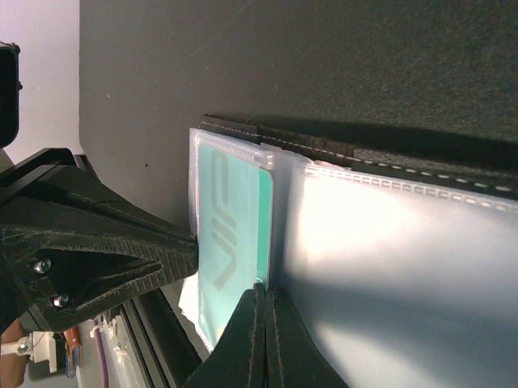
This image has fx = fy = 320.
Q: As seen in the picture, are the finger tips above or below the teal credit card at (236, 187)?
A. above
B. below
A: B. below
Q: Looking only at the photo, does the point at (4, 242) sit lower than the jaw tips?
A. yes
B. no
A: B. no
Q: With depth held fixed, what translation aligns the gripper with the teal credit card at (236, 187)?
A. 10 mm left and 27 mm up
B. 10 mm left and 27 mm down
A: A. 10 mm left and 27 mm up
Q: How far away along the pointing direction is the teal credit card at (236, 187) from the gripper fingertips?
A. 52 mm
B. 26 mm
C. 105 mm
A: B. 26 mm
